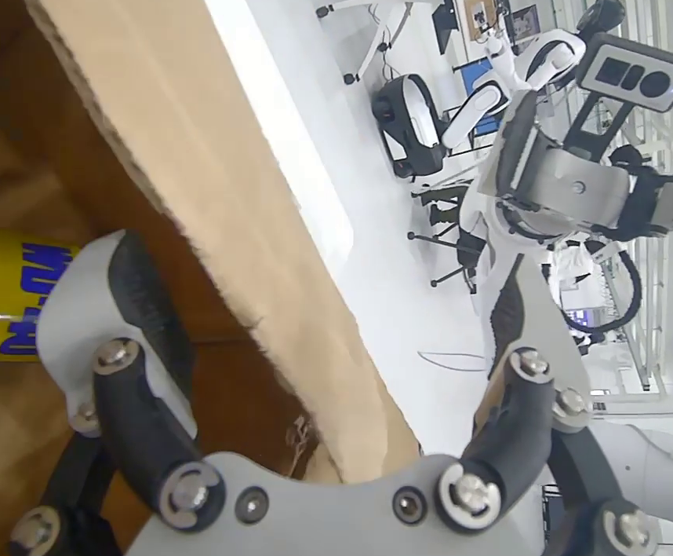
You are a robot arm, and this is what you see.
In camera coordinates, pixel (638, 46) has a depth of 22.5 centimetres.
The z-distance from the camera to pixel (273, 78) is 47.7 centimetres.
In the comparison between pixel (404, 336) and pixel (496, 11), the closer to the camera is pixel (496, 11).
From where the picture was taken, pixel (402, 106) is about 239.5 centimetres away.
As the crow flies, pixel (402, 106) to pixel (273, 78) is 217.2 centimetres.
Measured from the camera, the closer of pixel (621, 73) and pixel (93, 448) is pixel (93, 448).
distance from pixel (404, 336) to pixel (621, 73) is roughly 232.5 centimetres
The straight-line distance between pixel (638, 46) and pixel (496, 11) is 221.5 centimetres.
